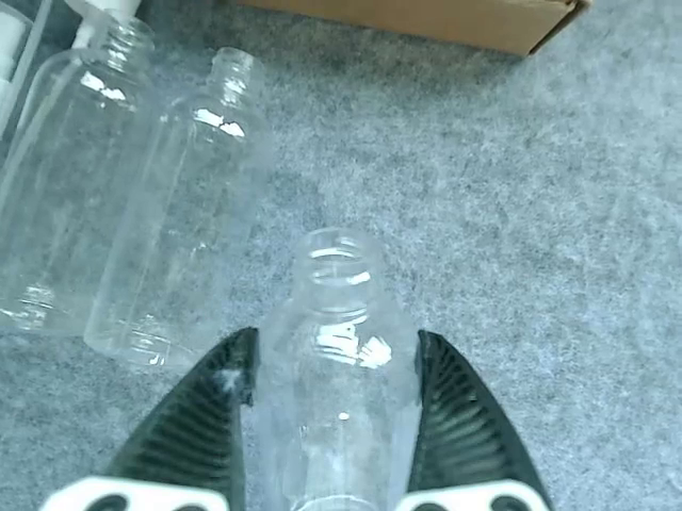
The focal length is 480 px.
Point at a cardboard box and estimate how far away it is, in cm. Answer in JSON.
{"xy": [517, 27], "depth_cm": 17.5}
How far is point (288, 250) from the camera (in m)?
0.193
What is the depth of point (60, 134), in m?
0.189
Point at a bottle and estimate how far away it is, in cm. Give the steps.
Pixel: (160, 303)
Edge pixels: (143, 363), (247, 54)
Apparent size = √((247 - 143)² + (363 - 54)²) = 326 px
Real size ≈ 12.9 cm
Distance = focal length × real size / apparent size = 480 × 12.9 / 326 = 19.0 cm
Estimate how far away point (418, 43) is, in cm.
19.7
